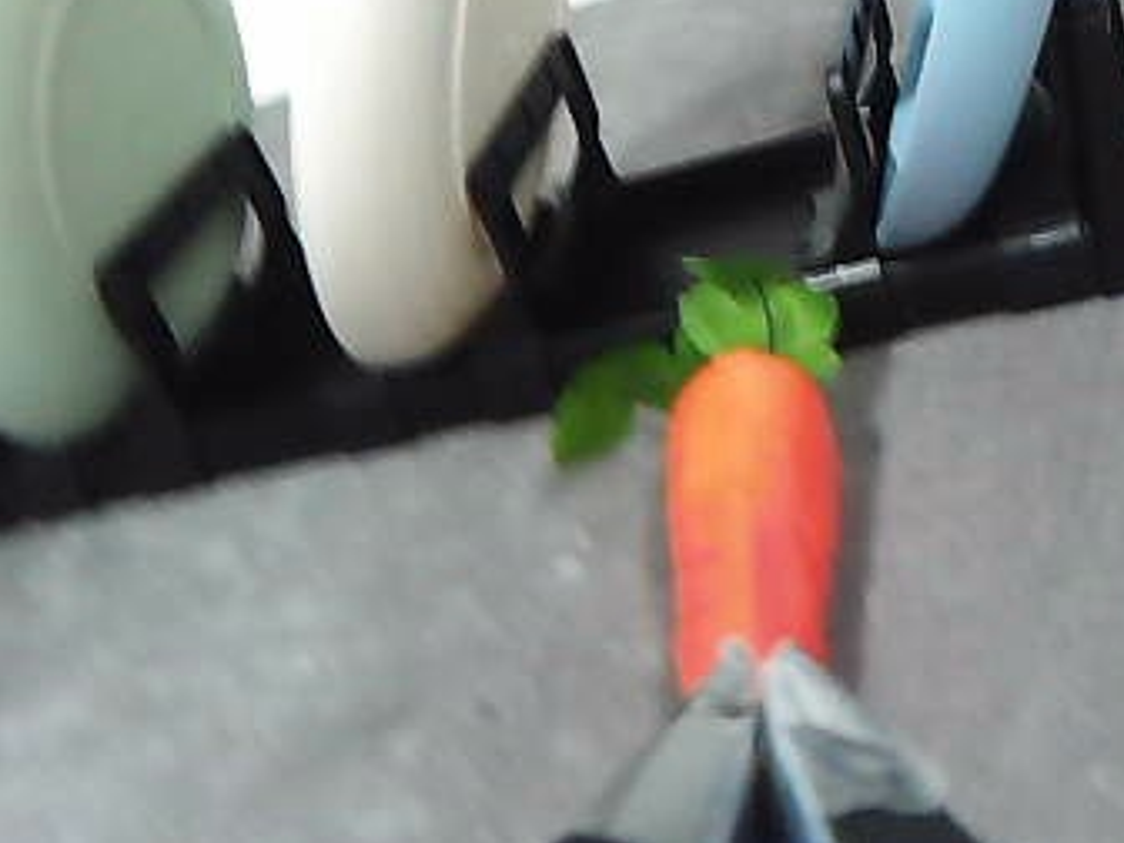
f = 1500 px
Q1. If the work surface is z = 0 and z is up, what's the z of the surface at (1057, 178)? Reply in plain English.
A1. Relative to the work surface, the height of the surface at (1057, 178) is 3.1 centimetres.

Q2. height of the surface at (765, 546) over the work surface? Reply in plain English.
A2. Relative to the work surface, the height of the surface at (765, 546) is 2.9 centimetres.

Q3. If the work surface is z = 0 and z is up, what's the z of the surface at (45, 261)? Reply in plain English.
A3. Measured up from the work surface, the surface at (45, 261) is at 9.0 centimetres.

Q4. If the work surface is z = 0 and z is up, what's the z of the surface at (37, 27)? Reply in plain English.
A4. The surface at (37, 27) is 14.6 centimetres above the work surface.

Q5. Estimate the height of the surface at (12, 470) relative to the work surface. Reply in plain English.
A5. Measured up from the work surface, the surface at (12, 470) is at 2.0 centimetres.

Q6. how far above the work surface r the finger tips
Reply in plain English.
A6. To bring its tips level with the work surface, the hand must descend 12.6 centimetres.

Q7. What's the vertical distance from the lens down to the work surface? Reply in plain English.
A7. The lens's height over the work surface is 21.7 centimetres.

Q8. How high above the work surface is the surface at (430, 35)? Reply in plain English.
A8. Relative to the work surface, the height of the surface at (430, 35) is 12.0 centimetres.

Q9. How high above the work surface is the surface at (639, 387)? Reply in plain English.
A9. Measured up from the work surface, the surface at (639, 387) is at 2.2 centimetres.

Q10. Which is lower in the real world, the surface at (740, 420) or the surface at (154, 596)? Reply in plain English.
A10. Of the surface at (740, 420) and the surface at (154, 596), the surface at (154, 596) is lower.

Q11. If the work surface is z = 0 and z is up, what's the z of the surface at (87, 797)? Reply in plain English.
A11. Measured up from the work surface, the surface at (87, 797) is at 0.0 centimetres.

